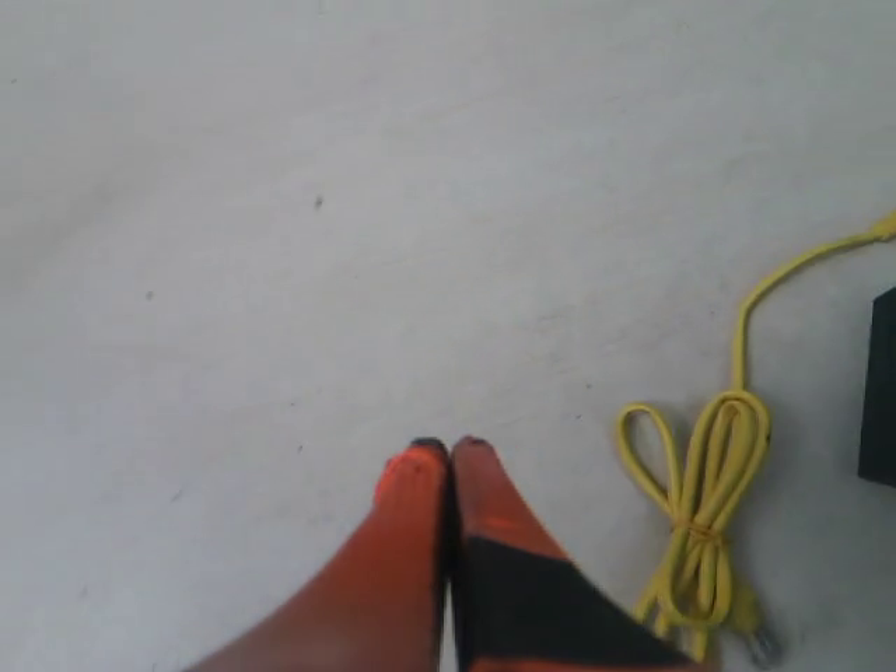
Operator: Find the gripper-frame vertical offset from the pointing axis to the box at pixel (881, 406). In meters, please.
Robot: Move 0.065 meters down.
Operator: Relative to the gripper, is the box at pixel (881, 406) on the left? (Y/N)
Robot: N
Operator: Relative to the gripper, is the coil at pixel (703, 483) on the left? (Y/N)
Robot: N
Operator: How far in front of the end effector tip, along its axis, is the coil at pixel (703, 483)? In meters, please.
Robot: Looks like 0.129 meters.
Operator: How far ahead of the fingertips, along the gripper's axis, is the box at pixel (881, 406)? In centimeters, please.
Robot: Roughly 14.7 centimeters.
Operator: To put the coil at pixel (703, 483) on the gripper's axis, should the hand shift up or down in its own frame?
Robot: You'd move down.
